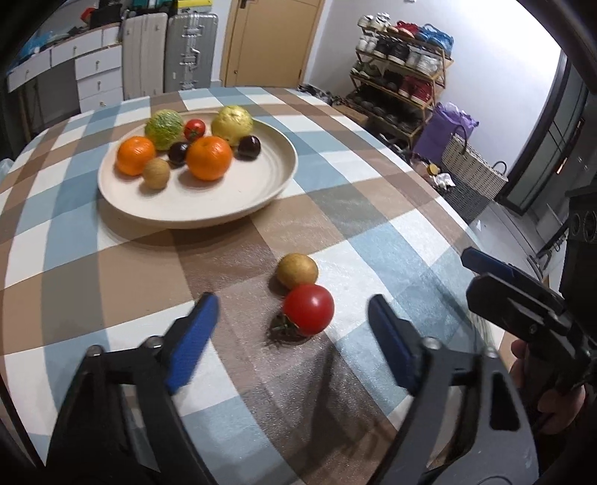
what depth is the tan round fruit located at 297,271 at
13.7 cm
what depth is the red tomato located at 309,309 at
11.8 cm
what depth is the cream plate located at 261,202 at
16.3 cm
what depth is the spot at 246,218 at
18.7 cm
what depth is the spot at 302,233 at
18.9 cm
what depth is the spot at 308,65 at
206.7 cm
